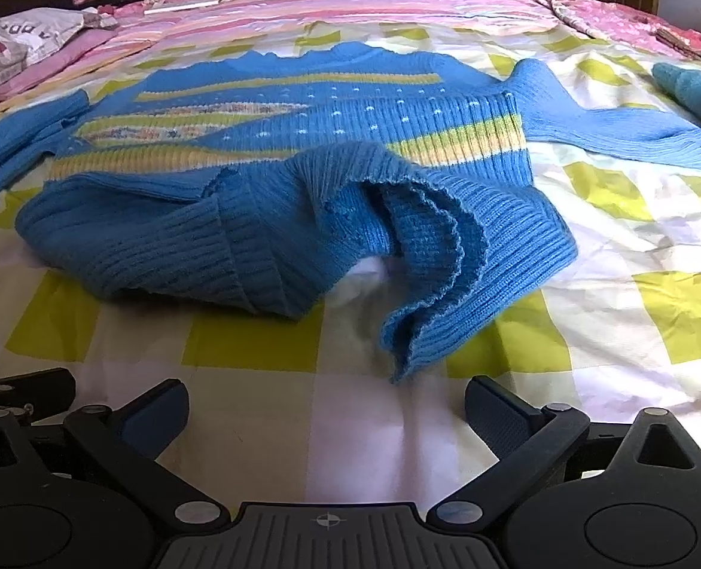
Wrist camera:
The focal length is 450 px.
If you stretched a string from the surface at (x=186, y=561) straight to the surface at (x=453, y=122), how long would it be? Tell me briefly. Best guess: 0.260 m.
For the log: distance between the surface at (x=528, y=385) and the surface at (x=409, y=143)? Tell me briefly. Straight line: 0.167 m.
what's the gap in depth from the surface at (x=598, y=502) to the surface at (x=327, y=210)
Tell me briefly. Looks like 0.109 m.
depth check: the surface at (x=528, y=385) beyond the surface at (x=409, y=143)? Nope
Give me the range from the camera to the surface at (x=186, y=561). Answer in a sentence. It's 0.045 m away.
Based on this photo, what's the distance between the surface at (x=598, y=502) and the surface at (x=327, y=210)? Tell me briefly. ~0.133 m
